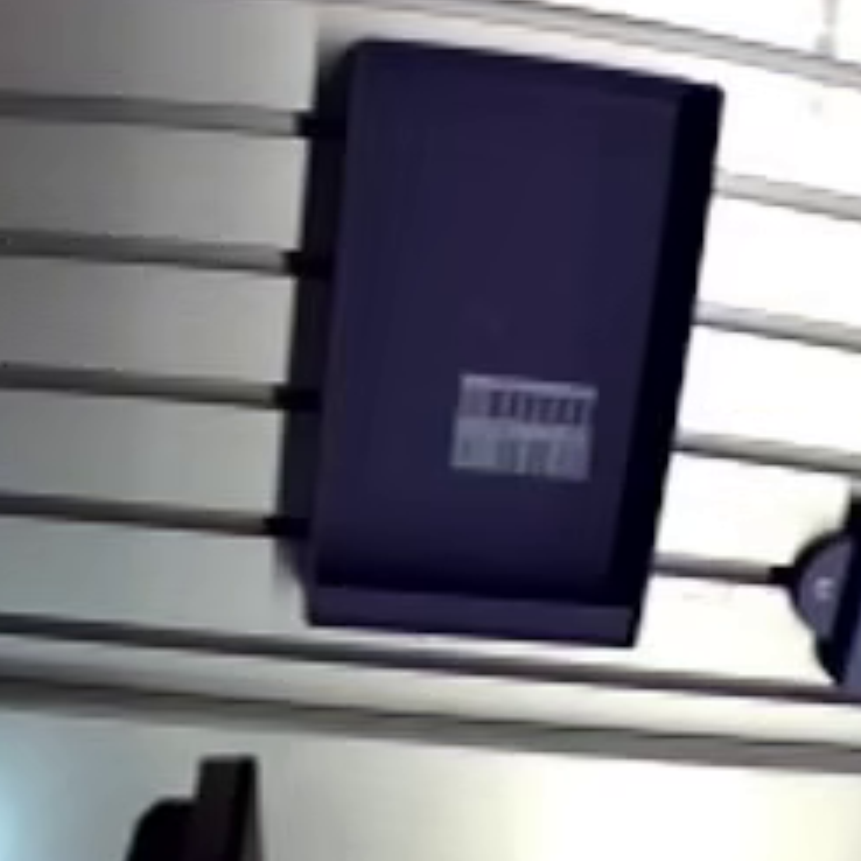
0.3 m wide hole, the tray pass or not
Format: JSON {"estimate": true}
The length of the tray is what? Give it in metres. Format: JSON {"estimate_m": 0.210}
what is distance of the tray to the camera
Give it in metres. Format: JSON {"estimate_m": 0.452}
